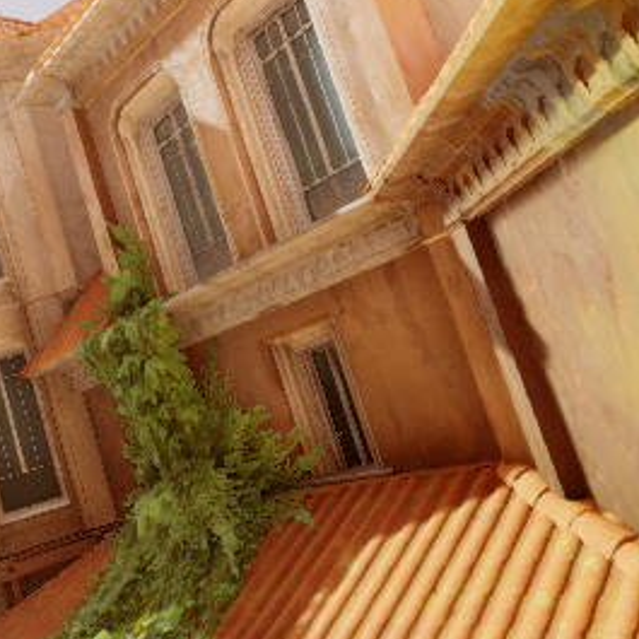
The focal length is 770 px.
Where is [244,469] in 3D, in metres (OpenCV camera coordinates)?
(-0.98, 1.81, 9.52)

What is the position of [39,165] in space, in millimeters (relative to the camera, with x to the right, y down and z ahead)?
(-4845, -2683, 12567)

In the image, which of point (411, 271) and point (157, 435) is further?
point (157, 435)

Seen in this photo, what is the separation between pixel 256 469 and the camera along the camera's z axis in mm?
9533

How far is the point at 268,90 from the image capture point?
8.97 metres

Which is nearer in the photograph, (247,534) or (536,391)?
(536,391)

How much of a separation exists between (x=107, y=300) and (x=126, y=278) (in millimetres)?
905

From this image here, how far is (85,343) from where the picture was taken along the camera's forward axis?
34.5ft

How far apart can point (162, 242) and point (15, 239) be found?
3636 millimetres

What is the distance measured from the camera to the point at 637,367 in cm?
494

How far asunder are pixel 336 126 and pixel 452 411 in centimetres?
321

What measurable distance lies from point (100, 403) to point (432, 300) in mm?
6479

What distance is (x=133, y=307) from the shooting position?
32.8ft

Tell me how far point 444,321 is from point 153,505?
455 centimetres

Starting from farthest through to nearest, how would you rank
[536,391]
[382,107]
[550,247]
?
[382,107], [536,391], [550,247]

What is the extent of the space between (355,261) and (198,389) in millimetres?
3342

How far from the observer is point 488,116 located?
502 cm

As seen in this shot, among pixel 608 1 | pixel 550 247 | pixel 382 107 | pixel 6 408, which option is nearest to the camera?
pixel 608 1

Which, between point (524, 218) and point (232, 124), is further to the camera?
point (232, 124)

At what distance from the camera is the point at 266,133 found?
29.1ft

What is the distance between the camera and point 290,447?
923 centimetres

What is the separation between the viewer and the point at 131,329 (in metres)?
9.84

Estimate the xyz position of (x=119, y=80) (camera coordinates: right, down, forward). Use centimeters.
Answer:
(-277, -329, 1014)
